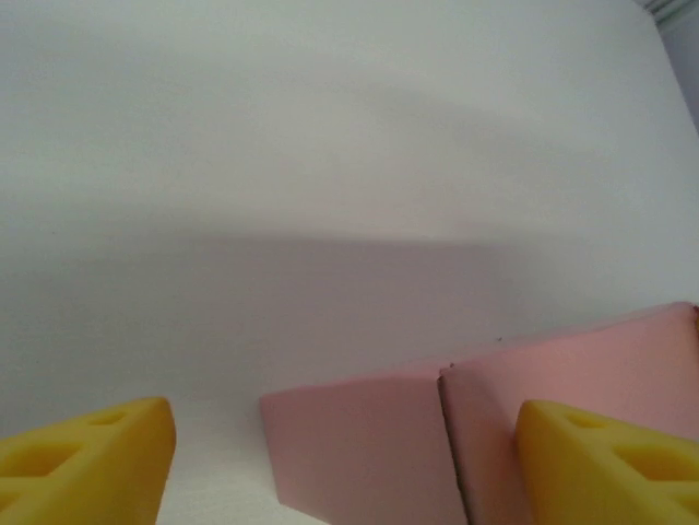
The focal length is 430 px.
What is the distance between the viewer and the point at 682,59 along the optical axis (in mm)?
653

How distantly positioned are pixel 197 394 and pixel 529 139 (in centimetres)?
30.9

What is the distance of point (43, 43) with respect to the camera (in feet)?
0.532

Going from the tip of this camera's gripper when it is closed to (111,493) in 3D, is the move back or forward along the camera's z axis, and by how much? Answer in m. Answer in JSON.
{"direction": "back", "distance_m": 0.022}

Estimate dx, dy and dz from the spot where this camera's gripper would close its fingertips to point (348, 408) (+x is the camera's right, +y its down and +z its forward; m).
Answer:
(-0.001, 0.007, 0.028)

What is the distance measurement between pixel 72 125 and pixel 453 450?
0.557ft

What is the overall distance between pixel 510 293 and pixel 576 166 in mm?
172

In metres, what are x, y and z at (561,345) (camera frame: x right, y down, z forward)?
(0.059, 0.023, 0.116)

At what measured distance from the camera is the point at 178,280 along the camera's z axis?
16.4cm

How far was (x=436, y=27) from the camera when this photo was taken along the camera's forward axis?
313mm

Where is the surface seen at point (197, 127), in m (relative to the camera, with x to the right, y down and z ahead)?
(-0.065, -0.059, 0.187)

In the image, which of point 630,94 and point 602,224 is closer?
point 602,224

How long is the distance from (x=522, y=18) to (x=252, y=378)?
0.409 meters

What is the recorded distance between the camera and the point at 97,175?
159mm

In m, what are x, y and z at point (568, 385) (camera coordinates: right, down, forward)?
(0.059, 0.032, 0.113)

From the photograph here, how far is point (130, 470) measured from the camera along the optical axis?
0.077m

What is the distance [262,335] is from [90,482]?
0.364 ft

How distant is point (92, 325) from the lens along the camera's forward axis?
0.474ft

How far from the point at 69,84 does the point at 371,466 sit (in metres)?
0.174

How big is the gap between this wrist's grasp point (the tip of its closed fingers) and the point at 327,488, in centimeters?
5.2

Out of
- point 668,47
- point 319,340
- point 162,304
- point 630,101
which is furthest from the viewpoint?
point 668,47

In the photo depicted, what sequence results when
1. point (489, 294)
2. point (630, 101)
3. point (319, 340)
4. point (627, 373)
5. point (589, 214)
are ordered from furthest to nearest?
point (630, 101)
point (589, 214)
point (489, 294)
point (319, 340)
point (627, 373)

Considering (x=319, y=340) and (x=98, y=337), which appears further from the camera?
(x=319, y=340)

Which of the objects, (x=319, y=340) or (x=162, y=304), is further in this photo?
(x=319, y=340)

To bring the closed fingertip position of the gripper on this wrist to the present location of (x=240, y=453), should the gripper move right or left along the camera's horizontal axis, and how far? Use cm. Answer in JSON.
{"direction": "left", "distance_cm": 4.1}

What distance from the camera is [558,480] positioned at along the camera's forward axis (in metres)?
0.078

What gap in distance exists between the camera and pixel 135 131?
172mm
